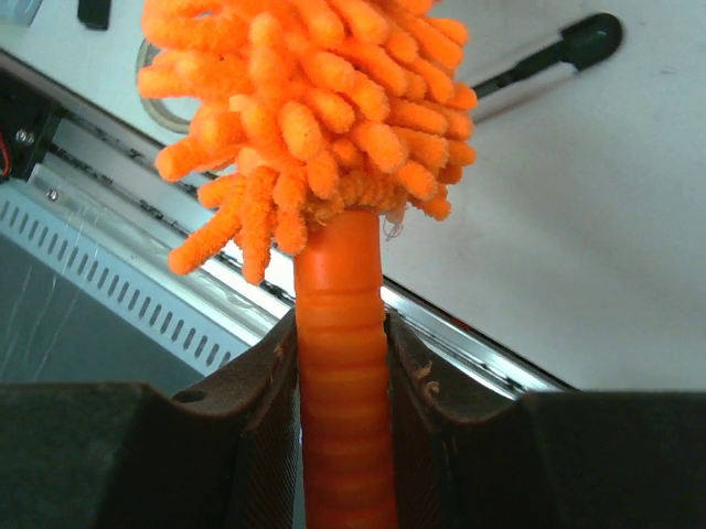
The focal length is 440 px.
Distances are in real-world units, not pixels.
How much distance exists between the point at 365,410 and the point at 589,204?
22.2 centimetres

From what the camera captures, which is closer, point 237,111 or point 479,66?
point 237,111

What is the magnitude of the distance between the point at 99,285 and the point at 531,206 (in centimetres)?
32.2

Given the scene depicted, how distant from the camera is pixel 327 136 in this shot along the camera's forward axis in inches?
4.05

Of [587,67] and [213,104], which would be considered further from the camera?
[587,67]

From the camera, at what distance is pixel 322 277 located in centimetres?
11.3

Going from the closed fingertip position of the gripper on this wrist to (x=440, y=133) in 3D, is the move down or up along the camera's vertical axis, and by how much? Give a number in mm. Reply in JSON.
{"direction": "up", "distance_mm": 53}

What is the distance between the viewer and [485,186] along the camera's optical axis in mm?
277

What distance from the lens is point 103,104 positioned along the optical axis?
336 mm

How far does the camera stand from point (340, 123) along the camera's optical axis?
0.099 metres

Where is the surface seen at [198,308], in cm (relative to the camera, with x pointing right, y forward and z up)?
(-11.4, 32.3, -2.9)

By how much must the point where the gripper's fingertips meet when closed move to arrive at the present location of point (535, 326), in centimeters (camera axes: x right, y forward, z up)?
(11.7, 12.4, -1.9)

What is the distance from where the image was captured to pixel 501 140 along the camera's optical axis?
27.4 centimetres

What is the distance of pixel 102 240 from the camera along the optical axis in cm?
33.8

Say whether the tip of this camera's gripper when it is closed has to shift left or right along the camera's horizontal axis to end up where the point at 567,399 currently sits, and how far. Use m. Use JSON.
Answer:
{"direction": "right", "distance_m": 0.019}

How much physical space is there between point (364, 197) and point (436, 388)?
0.165 ft

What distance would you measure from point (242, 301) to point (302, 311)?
21.0 centimetres

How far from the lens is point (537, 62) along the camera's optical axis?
255 mm

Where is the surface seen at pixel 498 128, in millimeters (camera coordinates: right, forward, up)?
(92, 274, 89)

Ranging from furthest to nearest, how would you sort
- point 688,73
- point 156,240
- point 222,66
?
1. point 156,240
2. point 688,73
3. point 222,66

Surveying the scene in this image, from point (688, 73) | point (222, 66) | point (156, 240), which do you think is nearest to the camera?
point (222, 66)

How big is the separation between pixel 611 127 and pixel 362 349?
238 mm

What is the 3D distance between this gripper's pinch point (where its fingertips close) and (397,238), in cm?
14.9

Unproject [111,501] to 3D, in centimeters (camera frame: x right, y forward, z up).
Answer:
(-1.8, 3.2, -1.7)

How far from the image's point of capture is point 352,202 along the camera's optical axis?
10.9 cm

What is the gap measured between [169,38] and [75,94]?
1.029 ft

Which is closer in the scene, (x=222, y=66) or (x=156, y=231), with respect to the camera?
(x=222, y=66)
